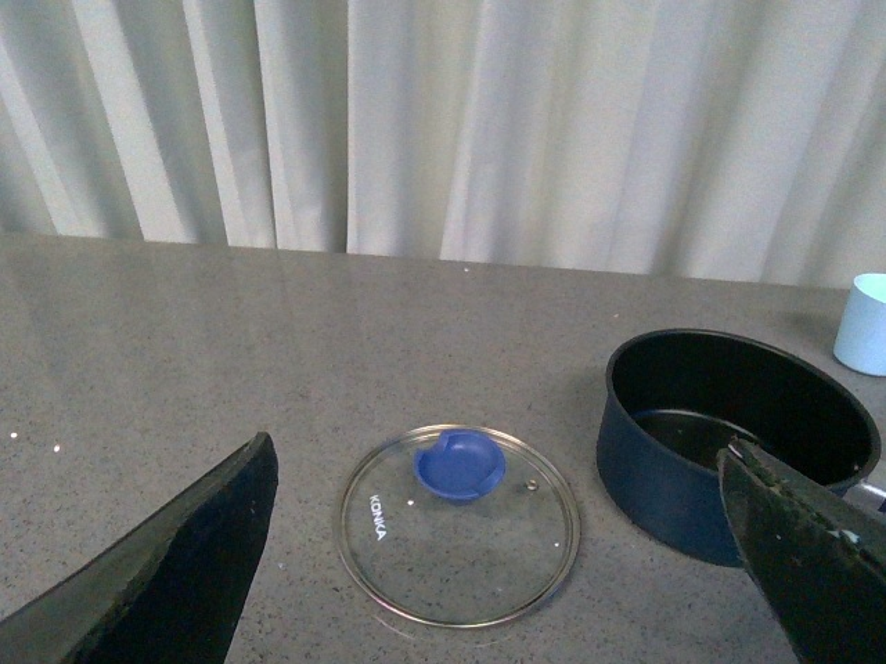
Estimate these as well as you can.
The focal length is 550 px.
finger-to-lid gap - 29cm.
